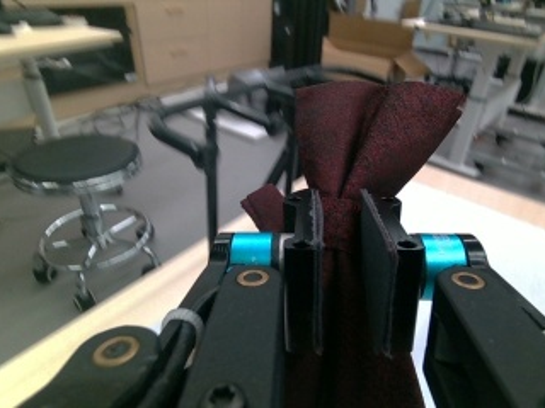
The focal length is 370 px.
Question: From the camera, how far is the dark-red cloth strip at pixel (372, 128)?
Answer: about 10.8 centimetres

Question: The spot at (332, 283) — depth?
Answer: about 9.4 centimetres

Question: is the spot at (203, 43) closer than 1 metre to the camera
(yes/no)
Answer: no

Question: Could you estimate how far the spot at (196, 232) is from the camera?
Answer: about 147.3 centimetres

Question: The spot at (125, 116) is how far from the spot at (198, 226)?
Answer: about 130.7 centimetres

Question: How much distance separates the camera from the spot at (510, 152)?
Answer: about 210.3 centimetres

